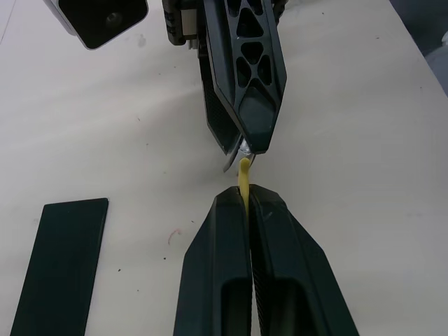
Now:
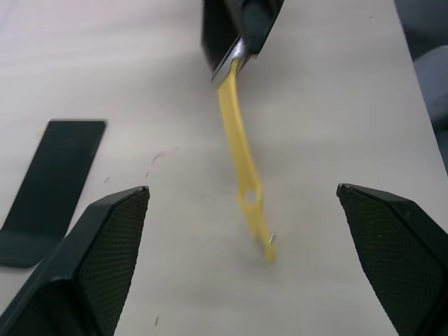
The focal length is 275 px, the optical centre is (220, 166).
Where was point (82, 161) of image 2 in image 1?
[89, 250]
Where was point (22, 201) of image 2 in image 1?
[28, 308]
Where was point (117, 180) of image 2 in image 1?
[132, 270]
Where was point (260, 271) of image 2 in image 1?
out of view
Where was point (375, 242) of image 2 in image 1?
on the gripper
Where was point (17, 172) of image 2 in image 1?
[18, 271]
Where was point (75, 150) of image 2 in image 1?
[78, 237]
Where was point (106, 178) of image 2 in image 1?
[119, 268]
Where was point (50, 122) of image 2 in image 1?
[44, 206]
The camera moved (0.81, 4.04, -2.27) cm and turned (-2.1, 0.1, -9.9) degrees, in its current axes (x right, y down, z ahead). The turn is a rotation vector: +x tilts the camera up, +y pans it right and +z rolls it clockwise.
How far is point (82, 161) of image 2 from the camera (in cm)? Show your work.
In image 1: (89, 250)
Lens distortion: small
With the camera's turn undone = (89, 250) rotated by (2.1, -0.1, 9.9) degrees = (78, 216)
Disparity in y = 216 - 161 = 55 px
Pixels from centre = 216 - 166 = 50 px
Depth = (focal length * move down - pixels from centre * move ahead) / disparity = (275 * 4.04 - 50 * (-2.27)) / 55 = (1111 - (-113.5)) / 55 = 1224.5 / 55 = 22.3 cm
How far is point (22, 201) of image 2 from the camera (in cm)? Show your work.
In image 1: (28, 308)
Lens distortion: small
With the camera's turn undone = (28, 308) rotated by (2.1, -0.1, 9.9) degrees = (10, 261)
Disparity in y = 261 - 201 = 60 px
Pixels from centre = 261 - 166 = 95 px
Depth = (focal length * move down - pixels from centre * move ahead) / disparity = (275 * 4.04 - 95 * (-2.27)) / 60 = (1111 - (-215.65)) / 60 = 1326.65 / 60 = 22.1 cm
